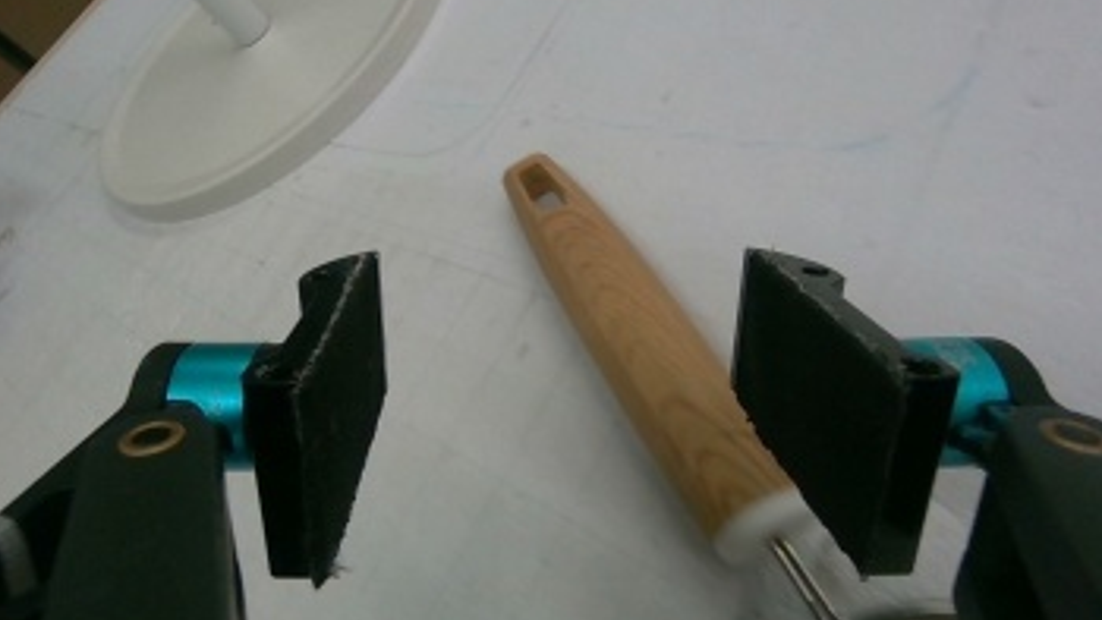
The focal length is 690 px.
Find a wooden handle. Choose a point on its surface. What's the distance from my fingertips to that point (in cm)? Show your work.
Where the fingertips would meet: pixel (544, 316), depth ≈ 11.2 cm
Wooden handle: pixel (665, 372), depth ≈ 14.7 cm
Ahead = object depth - fingertip depth = 14.7 - 11.2 = 3.5 cm
Right of the fingertips ≈ 2.9 cm
Down from the fingertips ≈ 1.4 cm
Total distance = sqrt(ahead^2 + right^2 + down^2) = sqrt(3.5^2 + 2.9^2 + 1.4^2) = 4.8 cm
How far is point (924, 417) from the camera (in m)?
0.07
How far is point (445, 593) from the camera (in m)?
0.16
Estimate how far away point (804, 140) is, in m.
0.17
